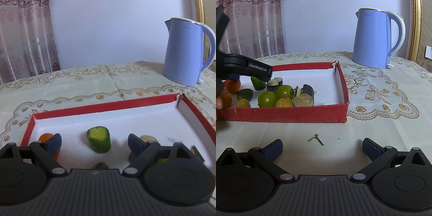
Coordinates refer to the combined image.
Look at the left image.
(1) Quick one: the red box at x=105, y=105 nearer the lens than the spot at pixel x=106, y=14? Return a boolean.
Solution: true
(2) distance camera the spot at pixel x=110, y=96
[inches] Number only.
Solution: 12.2
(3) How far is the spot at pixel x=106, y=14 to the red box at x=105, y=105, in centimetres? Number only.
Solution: 93.0
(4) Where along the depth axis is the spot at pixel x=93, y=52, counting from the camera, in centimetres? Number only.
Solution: 101.8
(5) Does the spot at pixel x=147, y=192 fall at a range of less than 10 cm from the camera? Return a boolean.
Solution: true
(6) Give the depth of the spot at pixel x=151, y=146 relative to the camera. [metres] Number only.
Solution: 0.092
